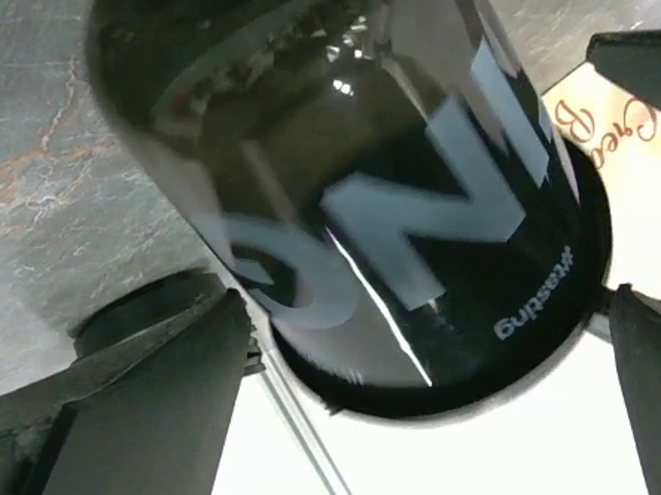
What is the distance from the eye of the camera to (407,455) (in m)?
0.896

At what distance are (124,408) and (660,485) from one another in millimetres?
93

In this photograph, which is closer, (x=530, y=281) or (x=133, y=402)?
(x=133, y=402)

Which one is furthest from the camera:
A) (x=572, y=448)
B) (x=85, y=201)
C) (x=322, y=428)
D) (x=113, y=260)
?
(x=322, y=428)

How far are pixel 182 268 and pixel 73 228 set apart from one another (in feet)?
0.360

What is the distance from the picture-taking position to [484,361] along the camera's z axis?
0.123 m

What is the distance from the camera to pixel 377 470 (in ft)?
3.017

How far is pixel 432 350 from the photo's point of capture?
0.402ft

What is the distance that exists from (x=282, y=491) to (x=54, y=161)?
765 millimetres

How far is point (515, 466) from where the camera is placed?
2.706 ft

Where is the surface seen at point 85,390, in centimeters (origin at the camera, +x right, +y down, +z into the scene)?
(-3.3, 1.9, 9.4)

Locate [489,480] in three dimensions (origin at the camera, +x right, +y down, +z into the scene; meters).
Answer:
(0.213, 0.313, 0.845)

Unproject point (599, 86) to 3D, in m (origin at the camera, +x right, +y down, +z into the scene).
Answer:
(0.168, -0.101, 0.380)

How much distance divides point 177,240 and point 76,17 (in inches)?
6.35

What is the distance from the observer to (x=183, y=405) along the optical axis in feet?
0.388

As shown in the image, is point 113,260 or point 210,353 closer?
point 210,353

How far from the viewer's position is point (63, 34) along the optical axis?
0.457ft

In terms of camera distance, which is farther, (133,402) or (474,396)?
(474,396)

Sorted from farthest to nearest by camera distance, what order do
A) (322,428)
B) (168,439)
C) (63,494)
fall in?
(322,428)
(168,439)
(63,494)

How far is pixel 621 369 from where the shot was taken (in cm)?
13.4

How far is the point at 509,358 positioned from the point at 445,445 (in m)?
0.794

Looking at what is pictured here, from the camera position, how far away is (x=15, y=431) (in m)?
0.077
